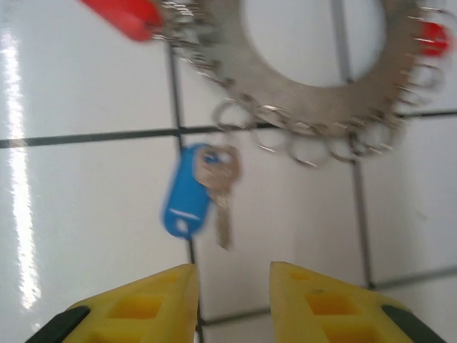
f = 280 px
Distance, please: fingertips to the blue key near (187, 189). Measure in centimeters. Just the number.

6.1

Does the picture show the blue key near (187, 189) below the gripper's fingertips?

no

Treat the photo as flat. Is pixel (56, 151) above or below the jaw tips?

above

